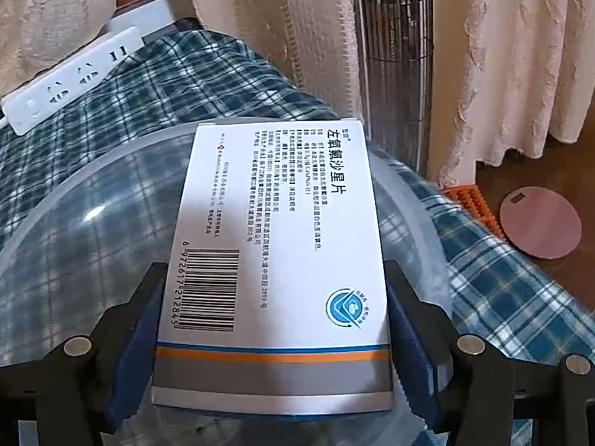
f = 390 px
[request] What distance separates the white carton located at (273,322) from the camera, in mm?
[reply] 98
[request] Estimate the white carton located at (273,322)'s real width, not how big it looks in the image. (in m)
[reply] 0.062
